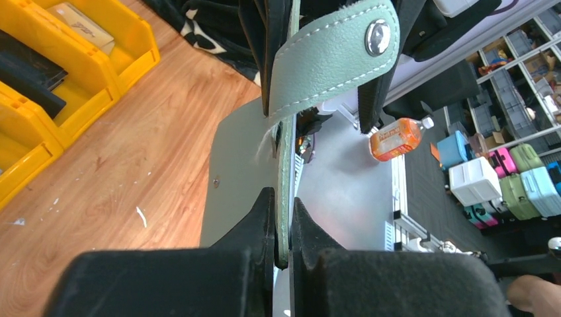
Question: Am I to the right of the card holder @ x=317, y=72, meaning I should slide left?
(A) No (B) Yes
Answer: A

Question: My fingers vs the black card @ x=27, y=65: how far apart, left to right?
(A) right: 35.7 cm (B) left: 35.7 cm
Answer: B

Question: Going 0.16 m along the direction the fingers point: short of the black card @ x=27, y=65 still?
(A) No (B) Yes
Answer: B

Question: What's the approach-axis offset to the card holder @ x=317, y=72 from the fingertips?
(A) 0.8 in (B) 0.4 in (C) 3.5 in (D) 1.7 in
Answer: B

